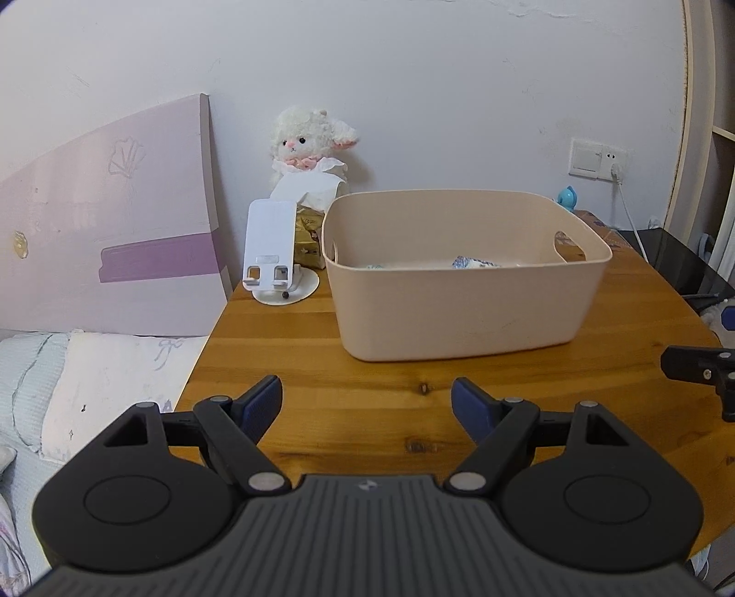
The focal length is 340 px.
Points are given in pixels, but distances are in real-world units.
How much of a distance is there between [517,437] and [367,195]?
0.382 m

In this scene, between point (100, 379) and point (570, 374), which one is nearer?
point (570, 374)

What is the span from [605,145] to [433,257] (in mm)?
563

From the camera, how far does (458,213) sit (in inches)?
17.19

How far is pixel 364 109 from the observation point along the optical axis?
594 mm

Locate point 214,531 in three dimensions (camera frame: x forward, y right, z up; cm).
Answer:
(4.3, -2.6, -3.8)

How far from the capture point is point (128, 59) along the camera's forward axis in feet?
1.563

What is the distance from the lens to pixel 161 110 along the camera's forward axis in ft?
1.748

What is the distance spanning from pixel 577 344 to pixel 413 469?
0.244 meters

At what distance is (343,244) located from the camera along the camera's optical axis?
43.4 centimetres

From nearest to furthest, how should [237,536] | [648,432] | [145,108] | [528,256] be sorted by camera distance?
[237,536]
[648,432]
[528,256]
[145,108]

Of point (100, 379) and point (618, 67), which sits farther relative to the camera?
point (100, 379)

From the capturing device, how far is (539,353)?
34.0cm

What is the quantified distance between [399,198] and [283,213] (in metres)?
0.146

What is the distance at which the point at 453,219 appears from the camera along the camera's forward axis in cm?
44.1

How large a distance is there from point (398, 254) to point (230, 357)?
255mm

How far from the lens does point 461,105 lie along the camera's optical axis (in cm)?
58.4

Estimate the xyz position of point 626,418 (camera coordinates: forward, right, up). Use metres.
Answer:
(0.254, 0.253, -0.116)

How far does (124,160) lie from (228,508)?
0.802 meters

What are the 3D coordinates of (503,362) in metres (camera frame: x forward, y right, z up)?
(0.333, 0.138, -0.064)

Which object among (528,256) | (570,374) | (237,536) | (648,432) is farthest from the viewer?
(528,256)

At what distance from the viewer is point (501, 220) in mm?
442

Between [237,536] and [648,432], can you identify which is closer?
[237,536]
